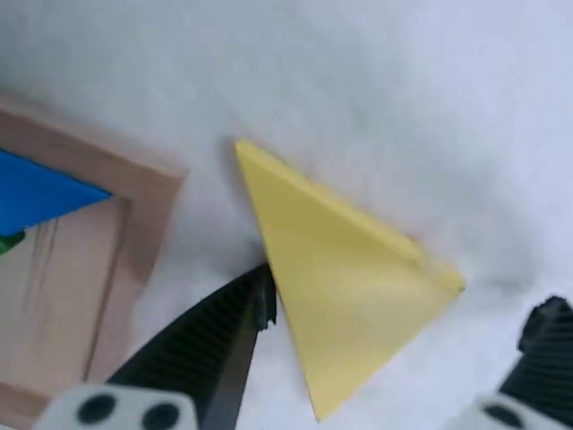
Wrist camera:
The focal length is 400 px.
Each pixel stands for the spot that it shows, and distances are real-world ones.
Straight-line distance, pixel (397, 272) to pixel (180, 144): 65 mm.
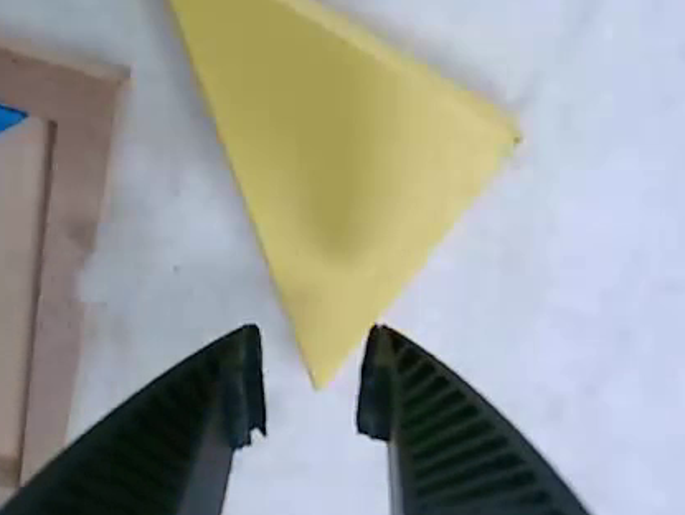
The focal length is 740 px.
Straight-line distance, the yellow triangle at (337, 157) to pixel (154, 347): 61 mm.
